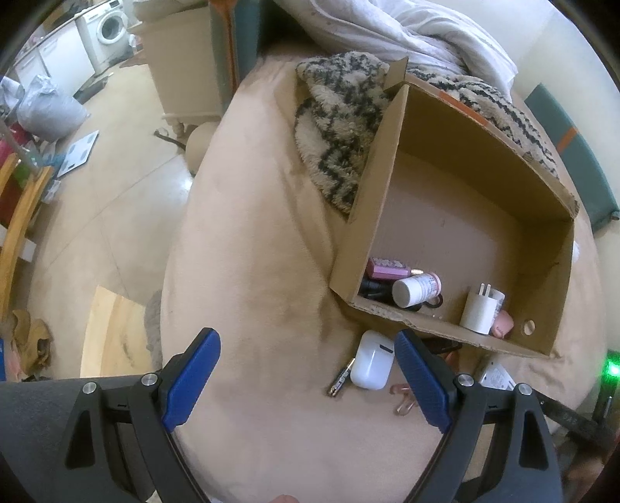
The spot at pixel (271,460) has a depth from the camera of 17 centimeters.
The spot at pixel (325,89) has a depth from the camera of 25 centimeters.
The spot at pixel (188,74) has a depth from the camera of 49 centimeters.
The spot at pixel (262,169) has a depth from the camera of 27 centimeters.
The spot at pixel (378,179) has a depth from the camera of 16 centimeters.
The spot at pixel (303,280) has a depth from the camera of 23 centimeters.
